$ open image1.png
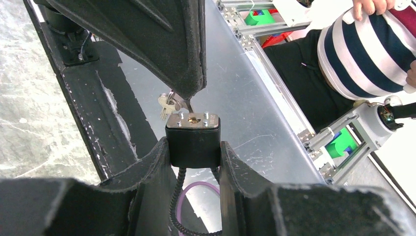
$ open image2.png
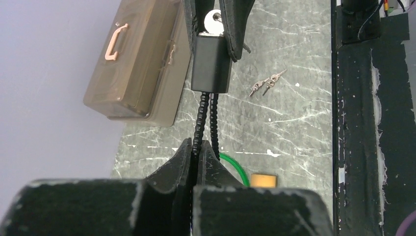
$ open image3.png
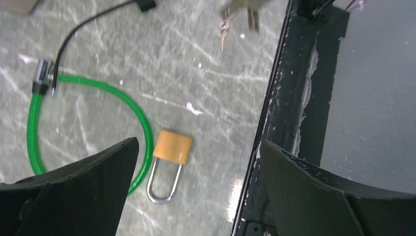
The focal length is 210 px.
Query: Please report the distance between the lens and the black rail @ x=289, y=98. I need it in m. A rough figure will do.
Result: 0.40 m
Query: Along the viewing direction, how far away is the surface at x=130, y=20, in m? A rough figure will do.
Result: 0.39 m
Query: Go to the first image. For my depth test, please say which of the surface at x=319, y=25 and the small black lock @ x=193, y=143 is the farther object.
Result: the surface at x=319, y=25
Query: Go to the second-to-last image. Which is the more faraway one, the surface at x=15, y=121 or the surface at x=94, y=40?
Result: the surface at x=94, y=40
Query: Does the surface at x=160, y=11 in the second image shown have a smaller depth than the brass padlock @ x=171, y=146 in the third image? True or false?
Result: false
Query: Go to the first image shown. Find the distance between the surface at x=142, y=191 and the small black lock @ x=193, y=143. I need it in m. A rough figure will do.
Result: 0.07 m
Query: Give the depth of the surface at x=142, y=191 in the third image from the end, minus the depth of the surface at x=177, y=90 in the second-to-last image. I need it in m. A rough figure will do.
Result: -0.63 m
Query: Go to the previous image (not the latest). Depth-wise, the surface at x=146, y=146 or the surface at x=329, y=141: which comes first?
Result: the surface at x=329, y=141
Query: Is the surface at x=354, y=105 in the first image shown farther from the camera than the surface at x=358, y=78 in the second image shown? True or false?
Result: true
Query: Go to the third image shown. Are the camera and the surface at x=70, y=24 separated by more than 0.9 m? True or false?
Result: false
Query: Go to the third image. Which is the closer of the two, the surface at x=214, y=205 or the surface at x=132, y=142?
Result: the surface at x=132, y=142
